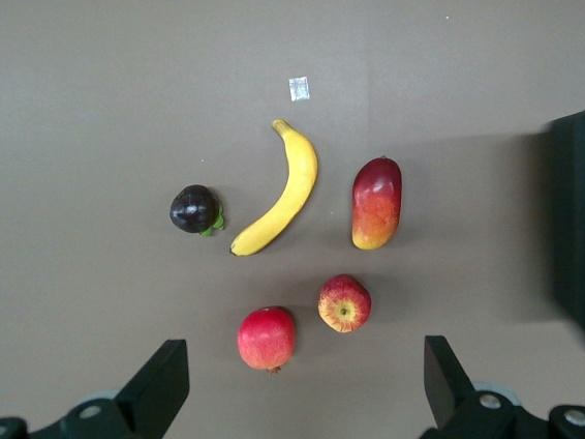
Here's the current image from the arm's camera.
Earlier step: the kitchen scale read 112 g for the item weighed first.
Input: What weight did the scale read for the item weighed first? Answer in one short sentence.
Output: The scale read 112 g for the first item.
Input: Tell me the distance between the camera and the apple at [344, 302]. Round it.
Output: 51 cm
Input: How much is the width of the apple at [344, 302]? Round it.
Output: 7 cm
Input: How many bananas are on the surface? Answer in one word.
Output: One
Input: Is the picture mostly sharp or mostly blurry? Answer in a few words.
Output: Mostly sharp
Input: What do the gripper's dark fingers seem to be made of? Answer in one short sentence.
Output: They seem to be made of black plastic with metal screws.
